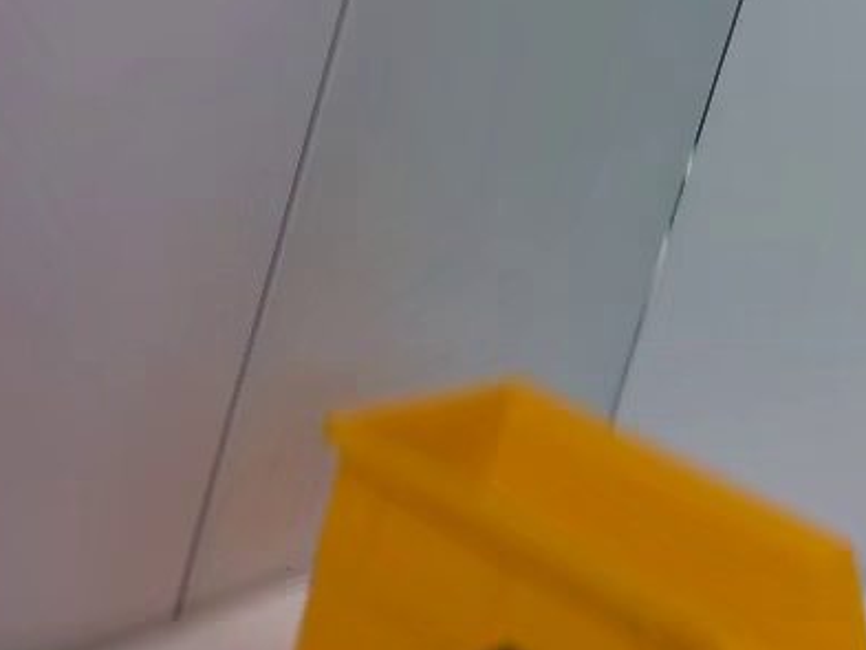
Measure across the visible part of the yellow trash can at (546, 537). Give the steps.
True size ≈ 21.5 cm
Edge pixels: (320, 537), (838, 537)
Size in pixels = 838 - 320 = 518 px
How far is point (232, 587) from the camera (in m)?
0.62
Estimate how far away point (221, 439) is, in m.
0.57
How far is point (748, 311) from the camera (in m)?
0.91
